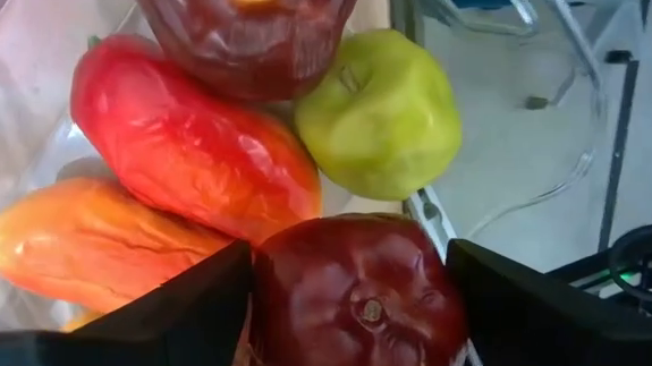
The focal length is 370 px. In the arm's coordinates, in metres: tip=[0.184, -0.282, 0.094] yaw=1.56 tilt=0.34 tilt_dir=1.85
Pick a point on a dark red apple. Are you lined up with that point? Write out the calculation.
Dark red apple: at (361, 307)
Where the gripper would land: (356, 256)
Gap right in the image ≈ -0.010 m
Gap up in the image ≈ 0.000 m
Image right, in the arm's axes = (cos(yaw), sin(yaw)) = (cos(1.56), sin(1.56)) = (0.011, 1.000)
Image up, in the arm's axes = (-sin(yaw), cos(yaw)) = (-1.000, 0.011)
Move = gap right × image right + gap up × image up = -0.010 × (0.011, 1.000) + 0.000 × (-1.000, 0.011) = (0.000, -0.010) m
New position = tip + move = (0.184, -0.282) + (0.000, -0.010) = (0.184, -0.292) m
Distance to move = √(0.000² + (-0.010)²) = 0.010 m
Lined up (within 0.02 m)? 0.010 < 0.02, so yes
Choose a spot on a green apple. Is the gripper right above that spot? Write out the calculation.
Green apple: at (382, 113)
Where the gripper would land: (356, 256)
Gap right in the image ≈ 0.024 m
Gap up in the image ≈ 0.040 m
Image right, in the arm's axes = (cos(yaw), sin(yaw)) = (cos(1.56), sin(1.56)) = (0.011, 1.000)
Image up, in the arm's axes = (-sin(yaw), cos(yaw)) = (-1.000, 0.011)
Move = gap right × image right + gap up × image up = 0.024 × (0.011, 1.000) + 0.040 × (-1.000, 0.011) = (-0.040, 0.024) m
New position = tip + move = (0.184, -0.282) + (-0.040, 0.024) = (0.144, -0.258) m
Distance to move = √((-0.040)² + 0.024²) = 0.047 m
Lined up (within 0.02 m)? 0.047 ≥ 0.02, so no
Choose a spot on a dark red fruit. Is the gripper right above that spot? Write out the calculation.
Dark red fruit: at (245, 30)
Where the gripper would land: (356, 256)
Gap right in the image ≈ -0.026 m
Gap up in the image ≈ 0.066 m
Image right, in the arm's axes = (cos(yaw), sin(yaw)) = (cos(1.56), sin(1.56)) = (0.011, 1.000)
Image up, in the arm's axes = (-sin(yaw), cos(yaw)) = (-1.000, 0.011)
Move = gap right × image right + gap up × image up = -0.026 × (0.011, 1.000) + 0.066 × (-1.000, 0.011) = (-0.066, -0.025) m
New position = tip + move = (0.184, -0.282) + (-0.066, -0.025) = (0.118, -0.307) m
Distance to move = √((-0.066)² + (-0.025)²) = 0.071 m
Lined up (within 0.02 m)? 0.071 ≥ 0.02, so no
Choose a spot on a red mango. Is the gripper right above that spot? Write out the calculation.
Red mango: at (189, 149)
Where the gripper would land: (356, 256)
Gap right in the image ≈ -0.044 m
Gap up in the image ≈ 0.029 m
Image right, in the arm's axes = (cos(yaw), sin(yaw)) = (cos(1.56), sin(1.56)) = (0.011, 1.000)
Image up, in the arm's axes = (-sin(yaw), cos(yaw)) = (-1.000, 0.011)
Move = gap right × image right + gap up × image up = -0.044 × (0.011, 1.000) + 0.029 × (-1.000, 0.011) = (-0.029, -0.044) m
New position = tip + move = (0.184, -0.282) + (-0.029, -0.044) = (0.155, -0.326) m
Distance to move = √((-0.029)² + (-0.044)²) = 0.053 m
Lined up (within 0.02 m)? 0.053 ≥ 0.02, so no
